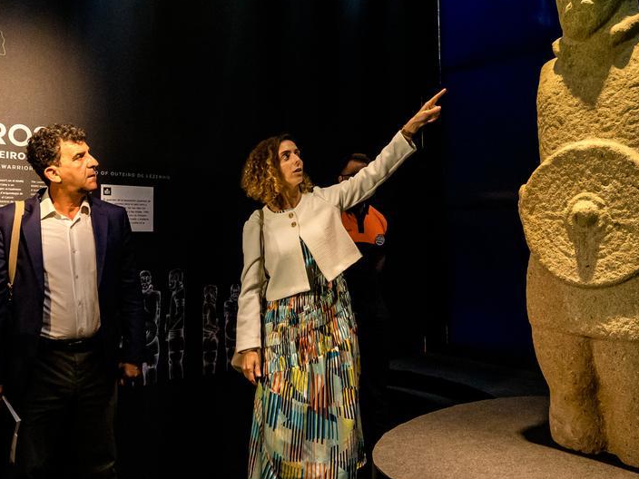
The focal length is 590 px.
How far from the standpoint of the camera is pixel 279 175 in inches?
107

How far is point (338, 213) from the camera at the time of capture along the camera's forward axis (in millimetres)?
2717

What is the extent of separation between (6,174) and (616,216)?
2.62m

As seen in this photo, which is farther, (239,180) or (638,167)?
(239,180)

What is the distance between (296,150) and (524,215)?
3.40ft

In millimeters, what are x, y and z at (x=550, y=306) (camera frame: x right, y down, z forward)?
(870, 251, 2296)

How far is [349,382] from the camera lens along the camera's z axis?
2646mm

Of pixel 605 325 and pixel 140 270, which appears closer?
pixel 605 325

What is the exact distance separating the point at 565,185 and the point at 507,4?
2992 mm

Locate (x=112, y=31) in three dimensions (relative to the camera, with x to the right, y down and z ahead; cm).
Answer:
(-114, -115, 318)

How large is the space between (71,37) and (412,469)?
264cm

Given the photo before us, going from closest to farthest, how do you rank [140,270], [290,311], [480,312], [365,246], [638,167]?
1. [638,167]
2. [290,311]
3. [140,270]
4. [365,246]
5. [480,312]

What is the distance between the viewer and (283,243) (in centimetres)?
264

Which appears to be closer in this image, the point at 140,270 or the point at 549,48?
the point at 140,270

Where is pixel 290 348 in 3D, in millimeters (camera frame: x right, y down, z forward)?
(-130, 482, 2619)

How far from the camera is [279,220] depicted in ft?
8.83

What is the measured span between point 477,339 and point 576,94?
2998 millimetres

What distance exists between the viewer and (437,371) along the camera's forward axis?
14.5 ft

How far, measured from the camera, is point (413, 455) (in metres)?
2.20

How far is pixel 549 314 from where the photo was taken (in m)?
2.30

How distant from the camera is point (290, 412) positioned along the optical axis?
2609 millimetres

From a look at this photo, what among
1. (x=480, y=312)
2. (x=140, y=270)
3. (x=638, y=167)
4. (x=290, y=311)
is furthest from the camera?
(x=480, y=312)

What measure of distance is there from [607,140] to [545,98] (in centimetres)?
33
